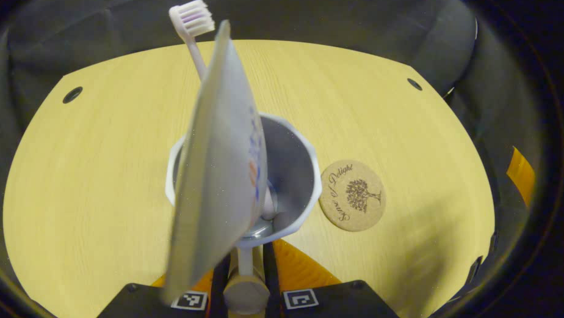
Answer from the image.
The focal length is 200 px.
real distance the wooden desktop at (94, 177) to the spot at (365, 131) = 39.4 cm.
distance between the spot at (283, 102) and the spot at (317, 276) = 26.0 cm.
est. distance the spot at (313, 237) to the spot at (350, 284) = 11.8 cm.
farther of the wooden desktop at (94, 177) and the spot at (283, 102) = The spot at (283, 102).
